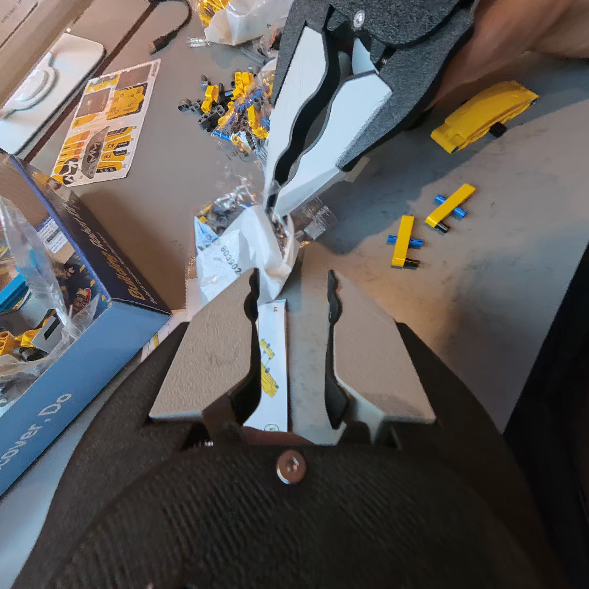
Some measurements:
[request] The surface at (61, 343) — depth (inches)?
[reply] 5.8 in.
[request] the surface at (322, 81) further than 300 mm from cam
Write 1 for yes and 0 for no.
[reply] 0
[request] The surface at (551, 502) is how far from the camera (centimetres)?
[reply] 19.2 cm.
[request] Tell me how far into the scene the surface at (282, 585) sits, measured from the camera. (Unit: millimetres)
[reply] 37 mm.
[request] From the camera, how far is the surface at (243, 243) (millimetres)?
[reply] 164 mm.
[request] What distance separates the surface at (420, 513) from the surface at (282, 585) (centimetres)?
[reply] 2.5 cm.
